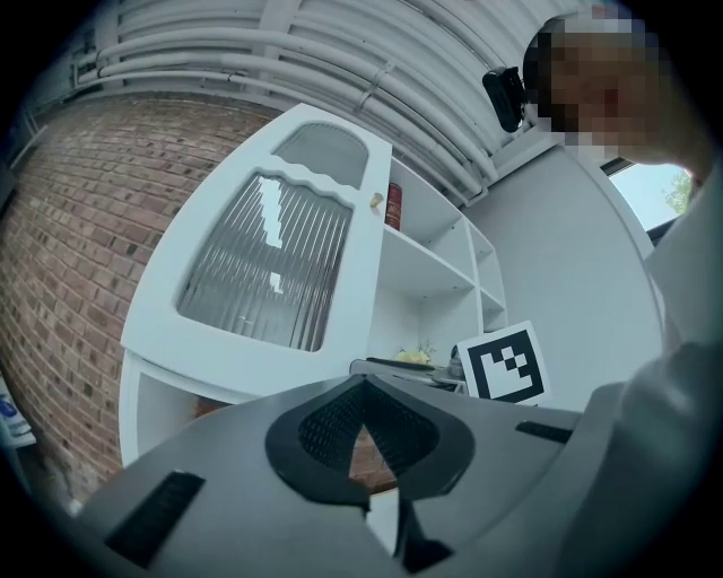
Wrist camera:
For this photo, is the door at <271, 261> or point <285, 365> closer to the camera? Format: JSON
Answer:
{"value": "point <285, 365>"}
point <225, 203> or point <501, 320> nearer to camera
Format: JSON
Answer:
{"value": "point <225, 203>"}
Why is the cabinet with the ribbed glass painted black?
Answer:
The cabinet is white, not black.
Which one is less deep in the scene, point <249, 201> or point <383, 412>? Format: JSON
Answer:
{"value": "point <383, 412>"}
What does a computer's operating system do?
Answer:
It manages the computer's hardware and lets other programs run on it.
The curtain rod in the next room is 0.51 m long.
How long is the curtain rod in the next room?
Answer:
0.51 m
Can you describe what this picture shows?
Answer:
A fisheye view from a gripper shows a white cabinet with a ribbed glass door, a brick wall, white pipes along the ceiling, and a person with a blurred face on the right.
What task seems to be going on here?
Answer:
Possibly opening or closing a cabinet door
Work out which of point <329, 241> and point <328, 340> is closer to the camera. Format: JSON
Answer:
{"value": "point <328, 340>"}
